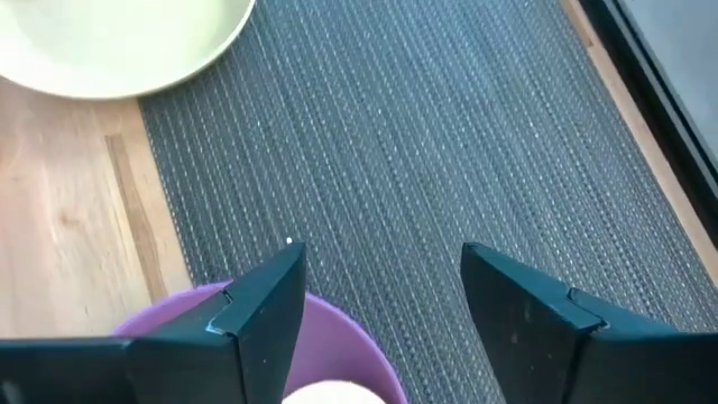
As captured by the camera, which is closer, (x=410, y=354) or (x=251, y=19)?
(x=410, y=354)

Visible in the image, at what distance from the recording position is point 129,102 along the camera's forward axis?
24.9 centimetres

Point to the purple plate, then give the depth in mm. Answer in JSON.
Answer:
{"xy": [337, 326], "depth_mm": 214}

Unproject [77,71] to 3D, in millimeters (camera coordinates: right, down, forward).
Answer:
(-187, -88, 241)

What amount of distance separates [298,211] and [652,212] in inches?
11.04

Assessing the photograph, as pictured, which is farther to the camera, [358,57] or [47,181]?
[358,57]

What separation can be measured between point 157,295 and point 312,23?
22.4cm

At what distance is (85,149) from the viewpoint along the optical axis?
23.8 centimetres

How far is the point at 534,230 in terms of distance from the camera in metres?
0.272

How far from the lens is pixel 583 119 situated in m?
0.301

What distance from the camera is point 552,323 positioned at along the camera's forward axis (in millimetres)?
65

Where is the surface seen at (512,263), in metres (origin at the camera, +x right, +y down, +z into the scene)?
(0.037, 0.015, 0.088)

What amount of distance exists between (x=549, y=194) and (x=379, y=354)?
0.178m

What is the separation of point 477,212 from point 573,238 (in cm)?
7.9

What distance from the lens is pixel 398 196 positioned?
0.262 m

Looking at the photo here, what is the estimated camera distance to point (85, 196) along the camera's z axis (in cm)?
23.1

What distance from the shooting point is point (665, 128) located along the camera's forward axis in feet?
0.988

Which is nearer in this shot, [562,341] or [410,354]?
[562,341]
